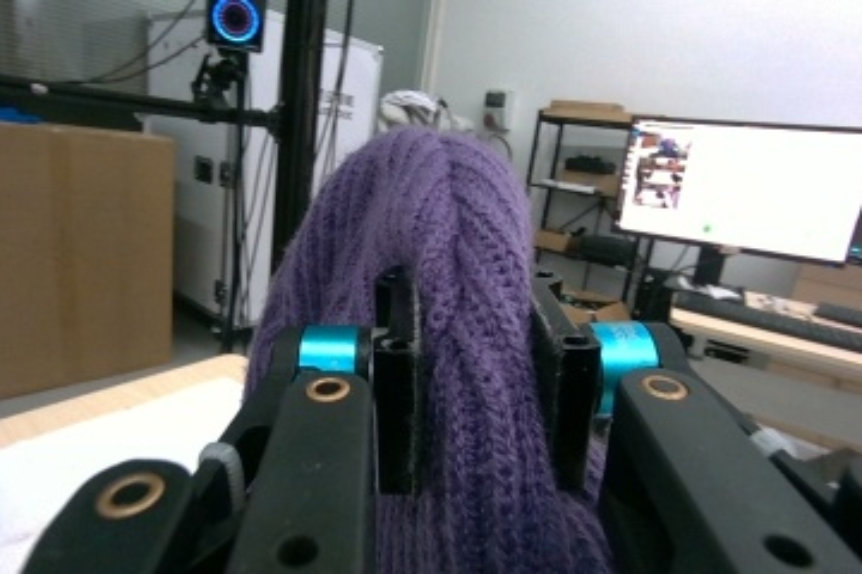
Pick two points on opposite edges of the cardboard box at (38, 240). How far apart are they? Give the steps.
Physical size ≈ 86.5 cm
Edges: (38, 125), (38, 388)
Apparent size = 388 − 125 = 263 px
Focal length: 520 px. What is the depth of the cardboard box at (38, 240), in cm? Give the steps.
Depth = focal length × physical size ÷ apparent size = 520 × 86.5 ÷ 263 = 171.0 cm
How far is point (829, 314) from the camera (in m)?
1.491
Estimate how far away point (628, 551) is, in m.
0.065
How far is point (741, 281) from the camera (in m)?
2.643
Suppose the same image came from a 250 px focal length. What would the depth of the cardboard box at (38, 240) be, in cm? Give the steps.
Depth = focal length × physical size ÷ apparent size = 250 × 86.5 ÷ 263 = 82.2 cm
